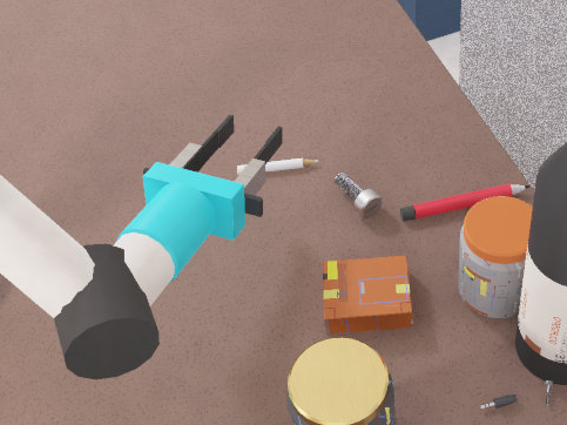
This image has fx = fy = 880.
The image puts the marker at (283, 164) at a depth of 40.7 inches.
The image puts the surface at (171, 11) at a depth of 50.2 inches.
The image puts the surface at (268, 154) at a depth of 36.0 inches.
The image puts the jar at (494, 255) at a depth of 31.3 inches.
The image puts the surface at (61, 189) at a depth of 42.1 inches.
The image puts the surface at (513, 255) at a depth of 31.2 inches.
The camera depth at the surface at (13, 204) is 27.6 inches.
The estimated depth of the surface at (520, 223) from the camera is 32.0 inches.
